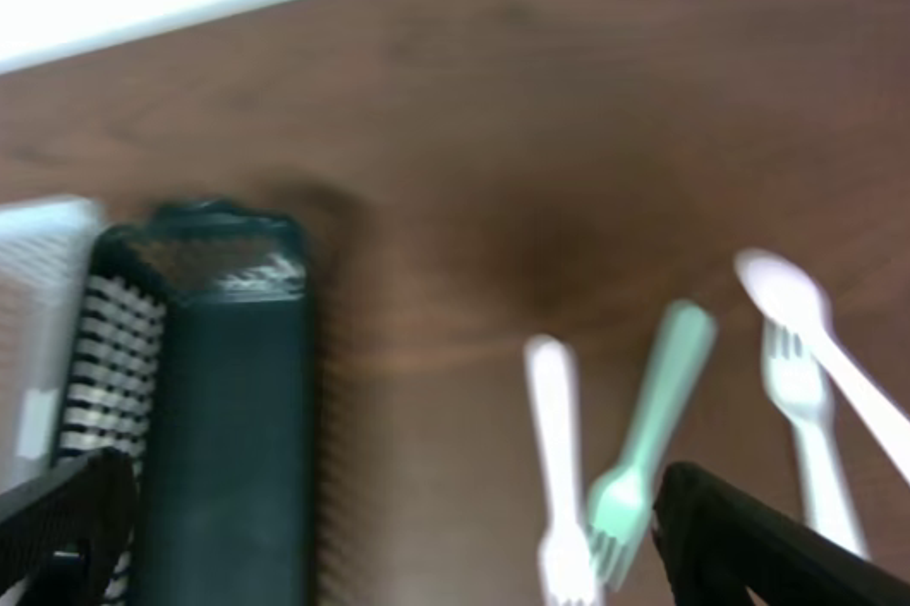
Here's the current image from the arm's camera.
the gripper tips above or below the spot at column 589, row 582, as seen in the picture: Above
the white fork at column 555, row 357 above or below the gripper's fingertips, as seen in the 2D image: Above
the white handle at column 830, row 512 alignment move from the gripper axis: Right: 8.6in, down: 5.7in
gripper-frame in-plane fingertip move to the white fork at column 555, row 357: Right: 3.7in, down: 3.9in
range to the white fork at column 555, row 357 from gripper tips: 10.0in
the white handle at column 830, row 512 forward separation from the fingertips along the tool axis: 5.4in
